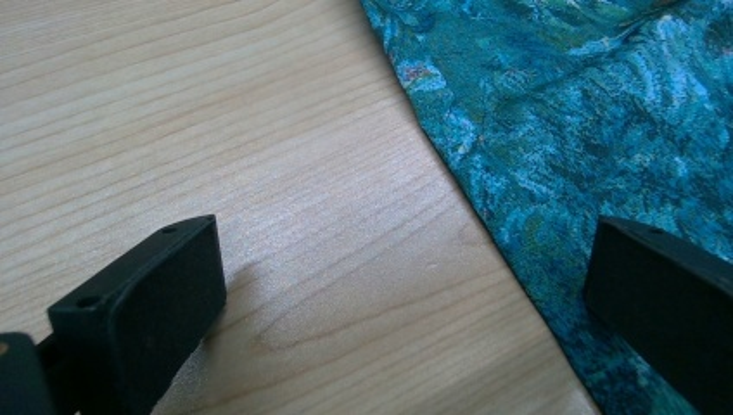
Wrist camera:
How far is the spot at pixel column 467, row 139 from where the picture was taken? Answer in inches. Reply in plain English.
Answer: It's 4.7 inches away.
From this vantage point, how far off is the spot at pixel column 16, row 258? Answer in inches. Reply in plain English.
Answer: Close to 3.9 inches.
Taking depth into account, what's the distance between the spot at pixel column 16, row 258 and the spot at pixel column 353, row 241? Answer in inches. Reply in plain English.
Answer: It's about 3.6 inches.
